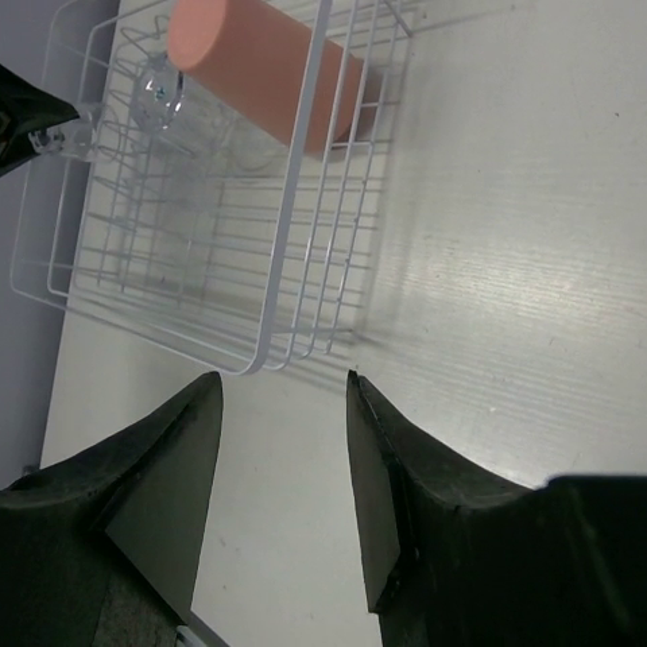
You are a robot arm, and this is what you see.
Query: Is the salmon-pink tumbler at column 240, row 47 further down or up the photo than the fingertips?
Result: up
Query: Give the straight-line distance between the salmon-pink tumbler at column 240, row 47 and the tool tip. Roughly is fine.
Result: about 26 cm
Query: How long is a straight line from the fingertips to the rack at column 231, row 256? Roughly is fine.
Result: about 38 cm
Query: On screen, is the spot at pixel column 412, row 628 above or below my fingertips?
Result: below
